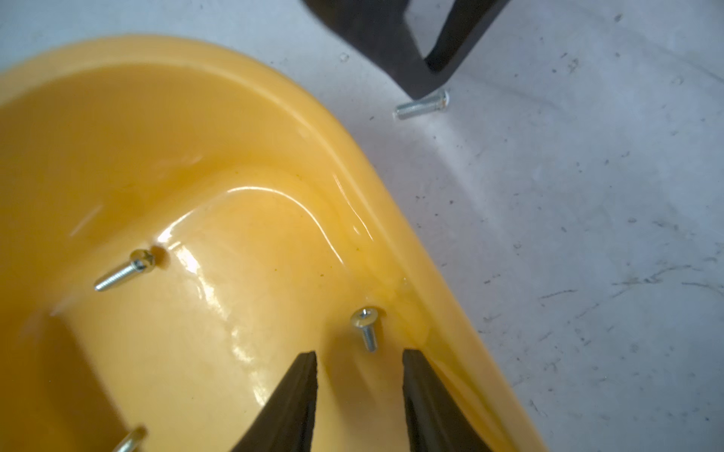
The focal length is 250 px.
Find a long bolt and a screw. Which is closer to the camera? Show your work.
Long bolt: pixel (436, 102), depth: about 12.2 cm
Screw: pixel (141, 261), depth: about 10.0 cm
Depths: 10.0 < 12.2
Closer to the camera: screw
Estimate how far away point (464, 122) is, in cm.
12.3
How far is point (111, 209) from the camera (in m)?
0.093
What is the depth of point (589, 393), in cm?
12.1
